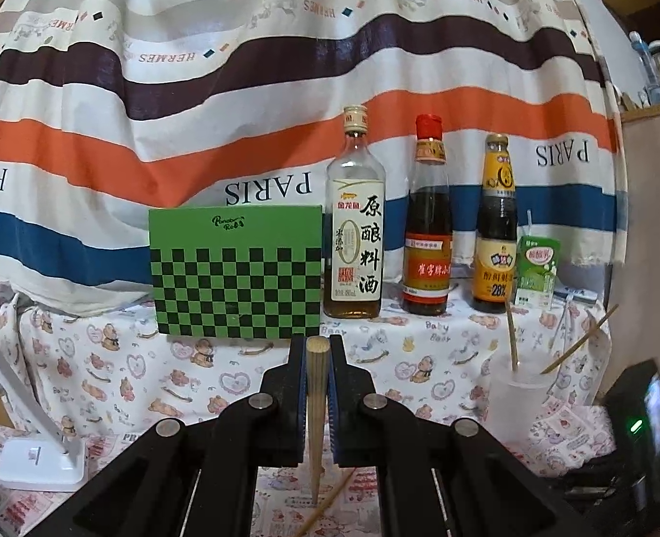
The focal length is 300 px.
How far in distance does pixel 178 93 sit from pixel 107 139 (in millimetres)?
112

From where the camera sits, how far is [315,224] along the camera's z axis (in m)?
0.273

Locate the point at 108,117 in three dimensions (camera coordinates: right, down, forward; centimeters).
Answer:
(-26.5, -18.3, 25.2)

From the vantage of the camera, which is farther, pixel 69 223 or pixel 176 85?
pixel 176 85

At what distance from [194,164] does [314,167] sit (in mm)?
167

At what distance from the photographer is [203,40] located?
30.9 cm

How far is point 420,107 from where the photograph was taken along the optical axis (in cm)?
36.5

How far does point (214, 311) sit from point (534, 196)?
0.489 m

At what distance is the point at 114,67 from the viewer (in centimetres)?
24.2

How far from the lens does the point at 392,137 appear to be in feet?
1.139

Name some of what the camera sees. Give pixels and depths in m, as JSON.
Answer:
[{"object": "green checkered box", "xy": [236, 271], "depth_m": 0.273}]

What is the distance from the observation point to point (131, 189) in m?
0.298

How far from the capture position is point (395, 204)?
1.201 ft

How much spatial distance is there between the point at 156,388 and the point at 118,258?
0.562 feet

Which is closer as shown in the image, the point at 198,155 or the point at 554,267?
the point at 198,155

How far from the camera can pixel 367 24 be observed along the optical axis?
0.321 m

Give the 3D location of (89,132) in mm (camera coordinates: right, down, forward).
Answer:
(-285, -164, 242)

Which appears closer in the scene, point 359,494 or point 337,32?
point 359,494
